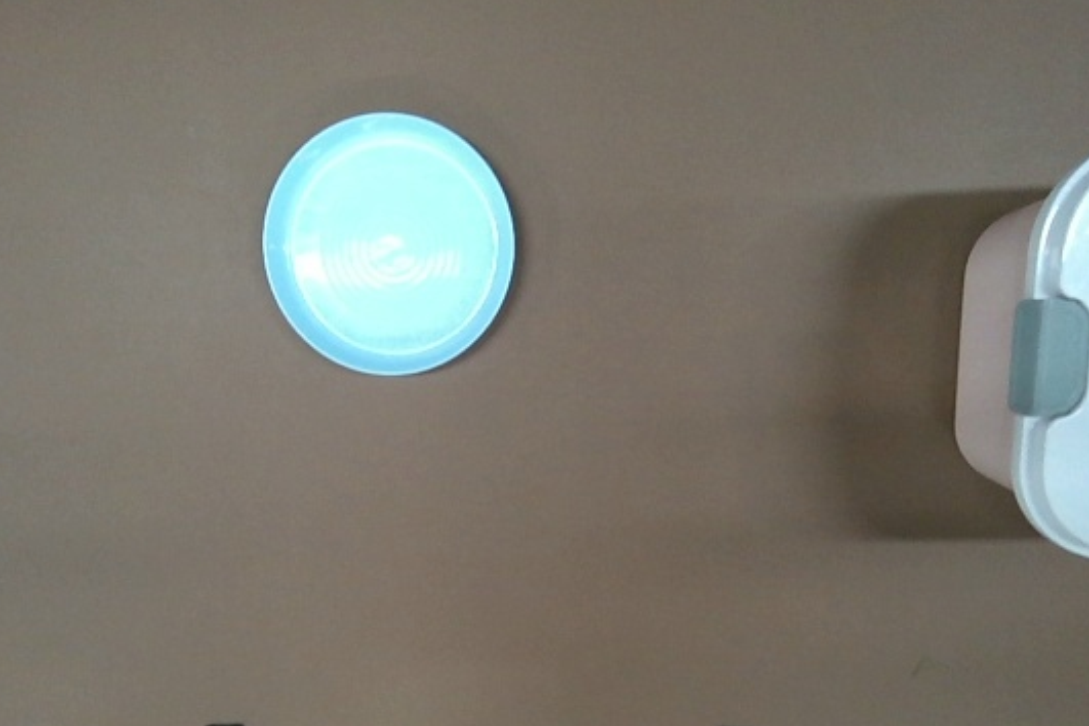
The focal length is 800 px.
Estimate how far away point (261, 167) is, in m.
0.587
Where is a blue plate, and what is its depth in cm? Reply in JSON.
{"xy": [390, 236], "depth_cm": 58.7}
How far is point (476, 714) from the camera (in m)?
0.660
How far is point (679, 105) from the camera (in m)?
0.566
